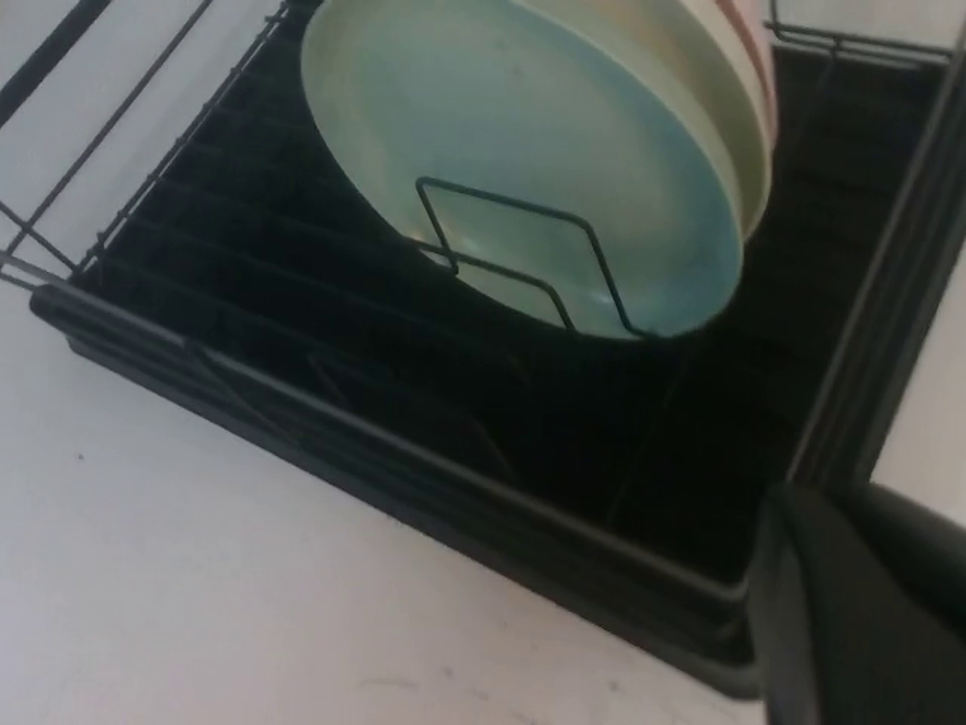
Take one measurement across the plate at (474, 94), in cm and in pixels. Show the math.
Physical span ≈ 18.6 cm
Edges: (304, 72), (741, 246)
Span in the image = sqrt((741 - 304)^2 + (246 - 72)^2) = 470 px
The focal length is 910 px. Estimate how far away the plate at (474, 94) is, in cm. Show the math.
Distance = focal length * physical span / span in the image = 910 * 18.6 / 470 = 36.0 cm
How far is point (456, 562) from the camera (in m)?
0.41
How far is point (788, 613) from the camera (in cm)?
10.0
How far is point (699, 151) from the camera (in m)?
0.31
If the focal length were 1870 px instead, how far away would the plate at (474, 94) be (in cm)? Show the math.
Distance = focal length * physical span / span in the image = 1870 * 18.6 / 470 = 74.0 cm
